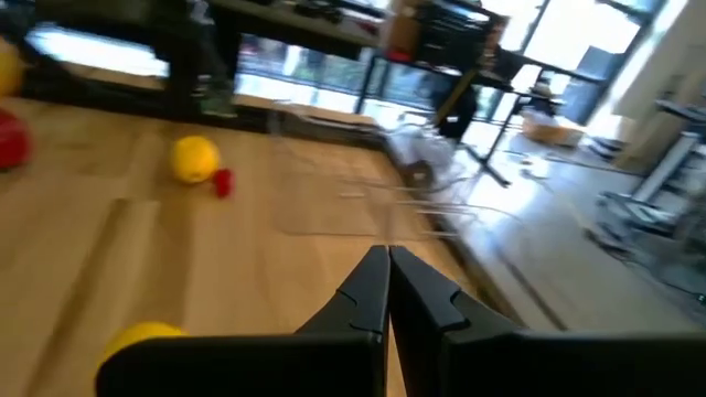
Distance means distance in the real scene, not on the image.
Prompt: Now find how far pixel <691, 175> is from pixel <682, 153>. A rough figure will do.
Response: ~68 centimeters

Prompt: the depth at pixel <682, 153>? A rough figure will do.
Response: ~306 centimeters

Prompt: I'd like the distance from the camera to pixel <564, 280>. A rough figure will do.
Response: ~214 centimeters

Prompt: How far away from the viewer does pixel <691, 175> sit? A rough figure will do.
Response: ~350 centimeters

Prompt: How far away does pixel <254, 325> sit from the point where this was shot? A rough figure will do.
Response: ~31 centimeters

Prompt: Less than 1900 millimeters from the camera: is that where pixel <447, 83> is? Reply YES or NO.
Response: NO

